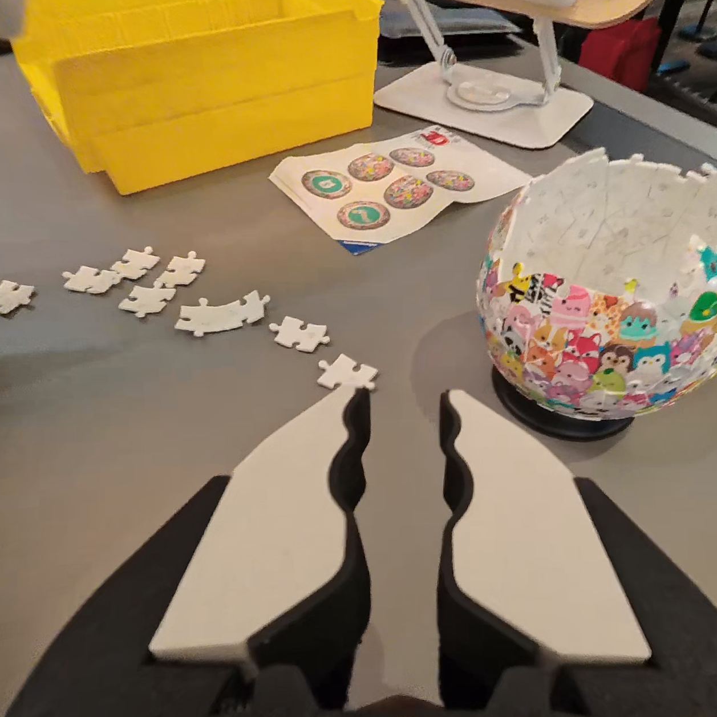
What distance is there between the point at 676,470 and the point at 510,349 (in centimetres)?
12.4

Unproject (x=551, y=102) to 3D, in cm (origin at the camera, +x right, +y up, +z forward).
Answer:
(23.3, 28.6, 57.2)

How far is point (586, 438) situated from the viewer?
244 millimetres

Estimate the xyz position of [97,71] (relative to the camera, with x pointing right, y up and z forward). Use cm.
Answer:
(-18.3, 19.8, 39.7)

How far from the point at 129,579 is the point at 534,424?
23.0cm

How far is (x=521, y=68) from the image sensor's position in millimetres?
659

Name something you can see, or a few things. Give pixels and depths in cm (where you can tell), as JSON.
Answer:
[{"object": "dark round stand", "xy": [580, 429]}, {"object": "yellow bin", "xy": [214, 73], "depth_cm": 43.8}, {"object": "partly built puzzle ball", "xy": [623, 293], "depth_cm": 17.7}]

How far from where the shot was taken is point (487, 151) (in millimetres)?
504

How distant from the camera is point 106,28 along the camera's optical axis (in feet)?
1.826

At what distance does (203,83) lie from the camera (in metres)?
0.437

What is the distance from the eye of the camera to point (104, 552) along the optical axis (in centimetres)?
22.3

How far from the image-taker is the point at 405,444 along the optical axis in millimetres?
255

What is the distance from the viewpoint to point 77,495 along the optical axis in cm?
24.6

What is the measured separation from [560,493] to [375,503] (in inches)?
6.27
